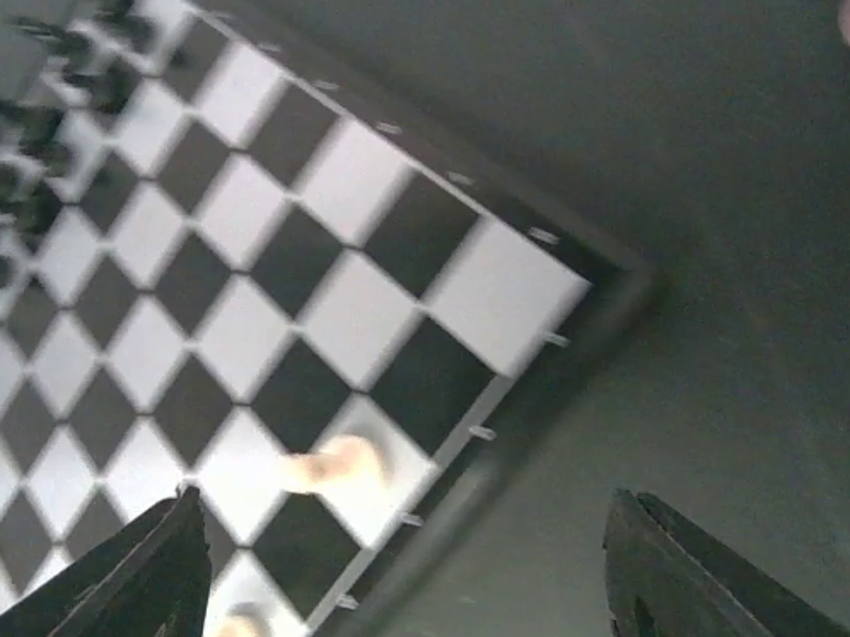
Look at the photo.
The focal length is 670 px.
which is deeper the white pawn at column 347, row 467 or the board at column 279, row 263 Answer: The board.
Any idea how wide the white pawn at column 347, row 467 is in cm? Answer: 1.5cm.
